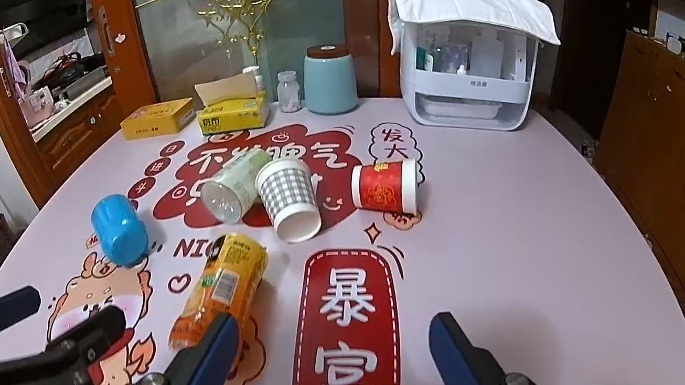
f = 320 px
Along the camera's viewing axis, the blue plastic cup seen at (119, 230) is 0.33 meters out.
The 3D distance between the red paper cup seen at (385, 186) and the orange juice bottle seen at (223, 290) comes to 0.21 meters.
A string stretched from the grey checked paper cup seen at (288, 198) to the blue plastic cup seen at (119, 230) would measure 0.22 meters.
From the look of it, the red paper cup seen at (385, 186) is 0.37 meters from the camera.
